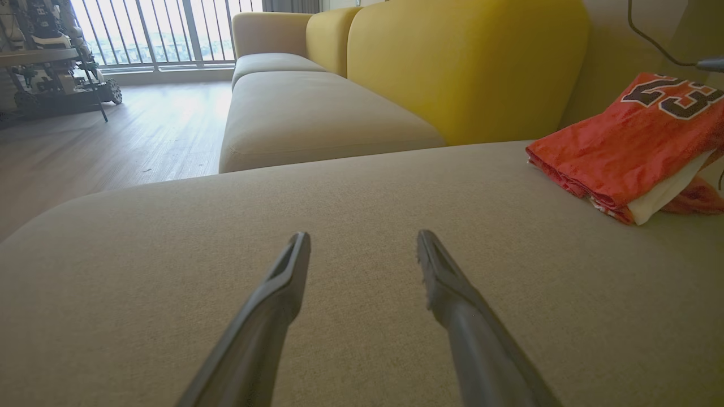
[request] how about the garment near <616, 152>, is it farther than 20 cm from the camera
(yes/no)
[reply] Yes.
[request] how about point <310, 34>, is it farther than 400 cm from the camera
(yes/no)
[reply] No.
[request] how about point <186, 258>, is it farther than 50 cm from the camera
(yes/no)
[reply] No.
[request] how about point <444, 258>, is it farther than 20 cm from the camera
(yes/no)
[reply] No.
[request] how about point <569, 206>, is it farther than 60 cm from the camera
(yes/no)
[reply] No.
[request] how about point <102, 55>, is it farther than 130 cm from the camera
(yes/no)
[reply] Yes.
